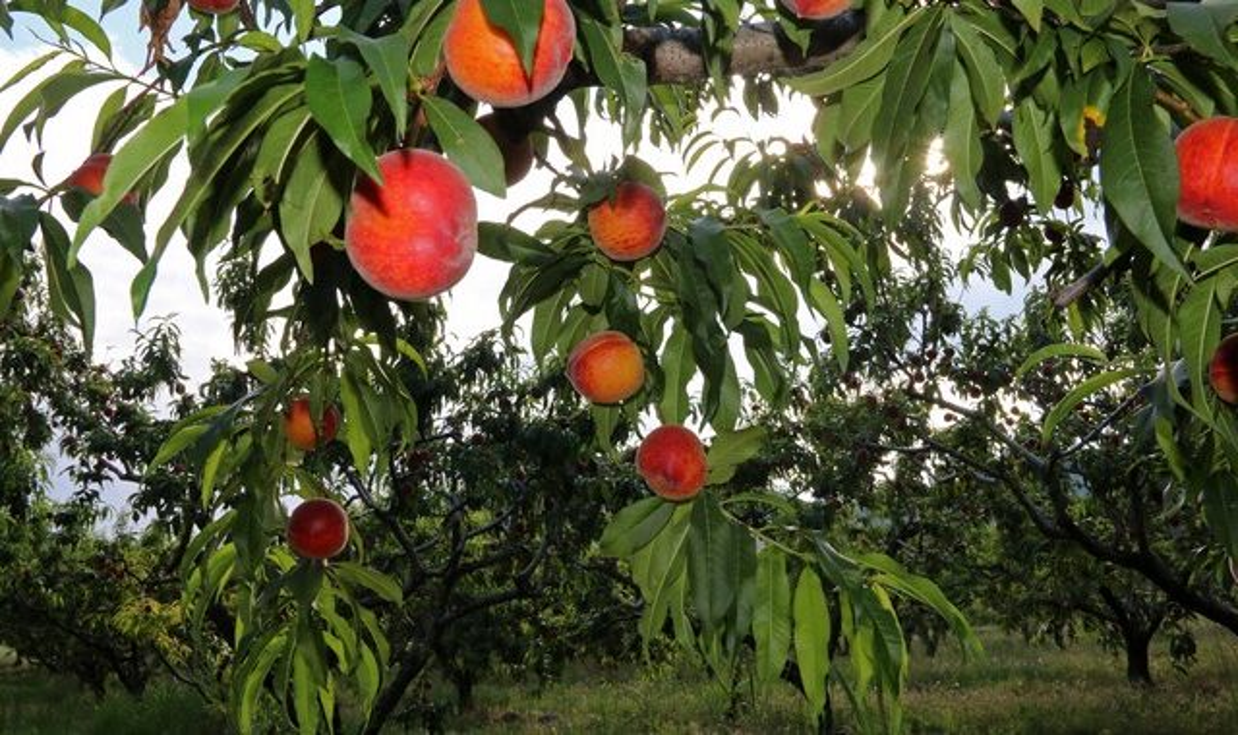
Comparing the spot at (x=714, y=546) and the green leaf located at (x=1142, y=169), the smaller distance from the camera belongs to the green leaf located at (x=1142, y=169).
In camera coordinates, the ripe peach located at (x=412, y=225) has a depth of 78.1 cm.
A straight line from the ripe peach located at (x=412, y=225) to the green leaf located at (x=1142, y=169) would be 37.8 cm long.
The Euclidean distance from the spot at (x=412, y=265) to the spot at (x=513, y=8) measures 16.1 cm.
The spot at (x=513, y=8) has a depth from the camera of 69.4 cm.
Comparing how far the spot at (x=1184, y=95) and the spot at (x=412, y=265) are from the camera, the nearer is the spot at (x=412, y=265).
